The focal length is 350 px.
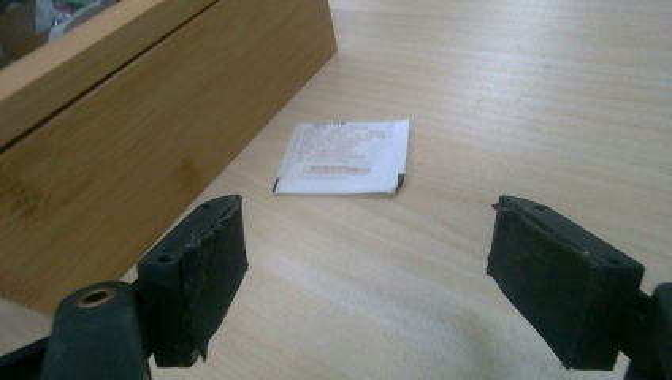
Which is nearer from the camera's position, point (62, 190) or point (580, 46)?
point (62, 190)

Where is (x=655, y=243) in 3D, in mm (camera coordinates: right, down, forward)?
(126, 21, 134)

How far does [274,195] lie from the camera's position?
183 millimetres

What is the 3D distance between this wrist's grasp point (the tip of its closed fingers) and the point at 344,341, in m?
0.056

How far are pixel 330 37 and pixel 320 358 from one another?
206 millimetres

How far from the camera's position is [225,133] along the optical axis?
193 mm

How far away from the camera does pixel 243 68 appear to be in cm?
18.8

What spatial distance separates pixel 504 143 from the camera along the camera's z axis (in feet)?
0.581

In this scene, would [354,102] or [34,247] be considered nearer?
[34,247]

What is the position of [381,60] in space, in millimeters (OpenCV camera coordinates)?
(32, -91, 242)

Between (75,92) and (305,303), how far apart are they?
0.120 metres

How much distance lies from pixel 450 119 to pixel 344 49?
0.109 metres

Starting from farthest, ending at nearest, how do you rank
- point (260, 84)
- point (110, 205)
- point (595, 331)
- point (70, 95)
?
1. point (260, 84)
2. point (110, 205)
3. point (70, 95)
4. point (595, 331)

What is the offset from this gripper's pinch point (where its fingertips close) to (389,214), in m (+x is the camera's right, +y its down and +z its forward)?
(0.017, 0.005, 0.051)

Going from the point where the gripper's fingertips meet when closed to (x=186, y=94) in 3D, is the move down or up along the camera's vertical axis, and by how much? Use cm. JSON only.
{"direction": "up", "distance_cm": 5.2}

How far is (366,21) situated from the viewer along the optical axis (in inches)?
11.01

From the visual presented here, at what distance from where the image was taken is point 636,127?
169 mm

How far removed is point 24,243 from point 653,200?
0.253 m

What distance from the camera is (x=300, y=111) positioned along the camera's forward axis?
22.2 centimetres

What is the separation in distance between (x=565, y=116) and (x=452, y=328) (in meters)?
0.131

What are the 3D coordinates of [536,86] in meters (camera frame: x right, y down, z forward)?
(0.117, -0.060, 0.199)

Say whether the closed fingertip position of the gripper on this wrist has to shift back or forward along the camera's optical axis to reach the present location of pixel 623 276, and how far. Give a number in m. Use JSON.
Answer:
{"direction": "back", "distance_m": 0.050}

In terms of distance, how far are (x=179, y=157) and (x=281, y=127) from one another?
2.58 inches

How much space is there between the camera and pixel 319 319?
14.0 centimetres

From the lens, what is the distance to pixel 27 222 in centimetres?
12.7

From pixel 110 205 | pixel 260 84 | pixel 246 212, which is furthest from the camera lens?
pixel 260 84

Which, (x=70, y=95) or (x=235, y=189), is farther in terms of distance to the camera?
(x=235, y=189)
